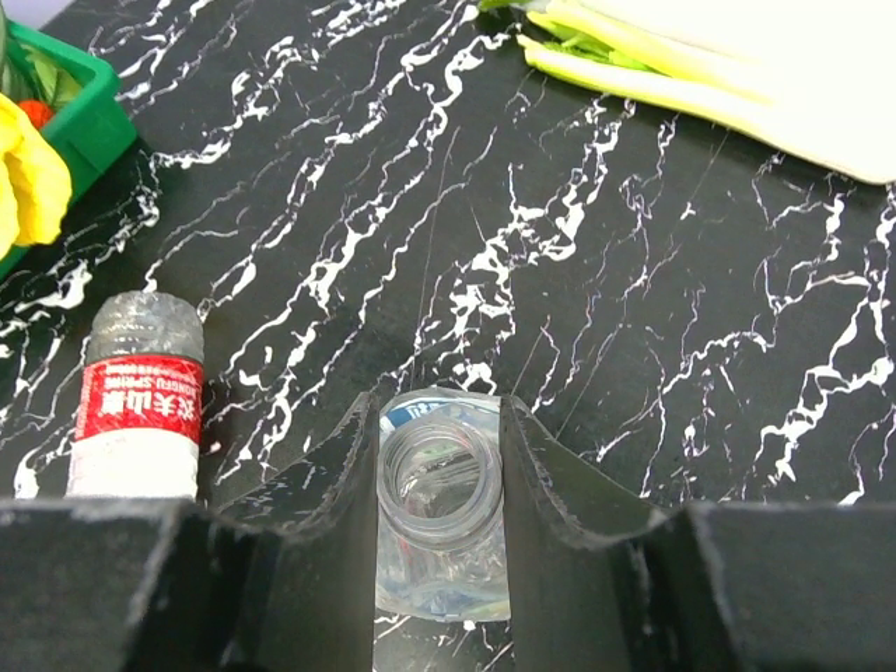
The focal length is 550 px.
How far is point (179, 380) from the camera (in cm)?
32.1
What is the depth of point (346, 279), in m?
0.39
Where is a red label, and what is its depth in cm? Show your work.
Position in the image: (137, 391)
Opposite edges: (138, 427), (140, 356)
Size in pixels = √((140 − 138)² + (427 − 356)²) = 71 px
Real size ≈ 4.1 cm
Distance = focal length × real size ÷ size in pixels = 550 × 4.1 ÷ 71 = 31.8 cm
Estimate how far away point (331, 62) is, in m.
0.47
